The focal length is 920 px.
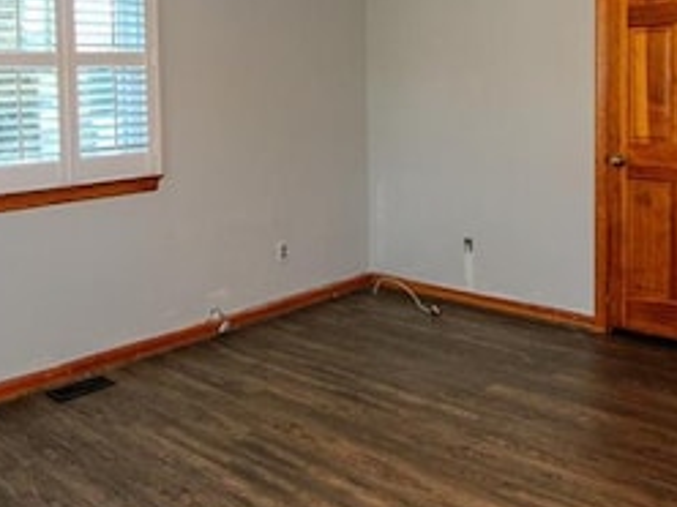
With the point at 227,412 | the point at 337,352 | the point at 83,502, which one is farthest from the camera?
the point at 337,352

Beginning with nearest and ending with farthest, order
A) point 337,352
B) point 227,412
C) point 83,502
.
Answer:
1. point 83,502
2. point 227,412
3. point 337,352

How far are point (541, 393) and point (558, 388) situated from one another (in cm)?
11

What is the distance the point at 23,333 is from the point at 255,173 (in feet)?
5.41

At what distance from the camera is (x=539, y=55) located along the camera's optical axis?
5073mm

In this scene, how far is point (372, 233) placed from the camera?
609 centimetres

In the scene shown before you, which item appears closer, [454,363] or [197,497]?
[197,497]

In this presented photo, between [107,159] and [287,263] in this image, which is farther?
[287,263]

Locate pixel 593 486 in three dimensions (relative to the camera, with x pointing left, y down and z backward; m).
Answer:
(-0.88, 0.80, -3.26)

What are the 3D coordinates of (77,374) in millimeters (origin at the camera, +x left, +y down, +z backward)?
(1253, 577, -4405)

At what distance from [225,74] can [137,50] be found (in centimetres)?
64

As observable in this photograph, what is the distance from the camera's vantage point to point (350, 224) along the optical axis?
5.96 meters

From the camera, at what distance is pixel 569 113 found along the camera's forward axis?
5.00 meters

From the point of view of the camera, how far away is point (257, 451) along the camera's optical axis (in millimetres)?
3586

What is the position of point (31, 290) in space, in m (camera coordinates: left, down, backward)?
(1.42, 0.17, -4.20)

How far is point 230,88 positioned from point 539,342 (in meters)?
2.15

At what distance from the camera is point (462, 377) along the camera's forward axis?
4391mm

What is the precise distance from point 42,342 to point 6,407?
14.2 inches

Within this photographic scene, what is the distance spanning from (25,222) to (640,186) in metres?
3.09

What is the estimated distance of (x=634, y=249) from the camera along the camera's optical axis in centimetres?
491

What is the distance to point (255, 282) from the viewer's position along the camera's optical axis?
5318 millimetres

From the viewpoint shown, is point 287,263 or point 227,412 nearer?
point 227,412

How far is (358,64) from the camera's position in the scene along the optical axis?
585 centimetres
